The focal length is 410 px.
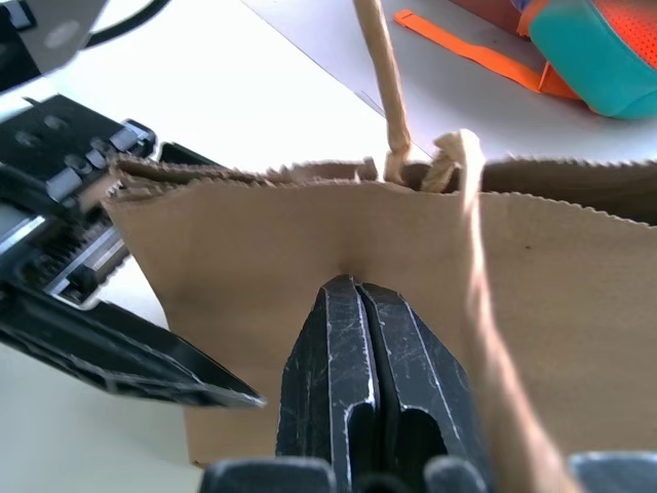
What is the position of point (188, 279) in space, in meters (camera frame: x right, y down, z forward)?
(-0.038, 0.009, 0.112)

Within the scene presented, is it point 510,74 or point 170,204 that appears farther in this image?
point 510,74

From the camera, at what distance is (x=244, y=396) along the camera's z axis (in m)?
0.117

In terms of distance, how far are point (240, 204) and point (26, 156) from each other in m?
0.068

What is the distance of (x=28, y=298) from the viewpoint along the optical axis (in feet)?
0.363

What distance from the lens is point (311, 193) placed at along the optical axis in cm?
9.4

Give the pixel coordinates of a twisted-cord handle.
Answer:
(385,91)

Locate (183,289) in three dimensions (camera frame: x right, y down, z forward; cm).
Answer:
(-4.0, 1.1, 11.4)

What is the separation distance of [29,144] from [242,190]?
0.071 metres

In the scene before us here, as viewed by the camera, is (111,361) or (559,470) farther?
(111,361)

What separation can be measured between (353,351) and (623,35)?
338mm

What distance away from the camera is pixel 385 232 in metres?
0.094

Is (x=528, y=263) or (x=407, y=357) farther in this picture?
(x=528, y=263)

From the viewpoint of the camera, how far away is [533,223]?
3.57 inches

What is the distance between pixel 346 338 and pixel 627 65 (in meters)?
0.335

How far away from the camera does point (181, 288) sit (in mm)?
114

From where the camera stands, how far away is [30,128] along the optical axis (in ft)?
0.391

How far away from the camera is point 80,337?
11.2 centimetres
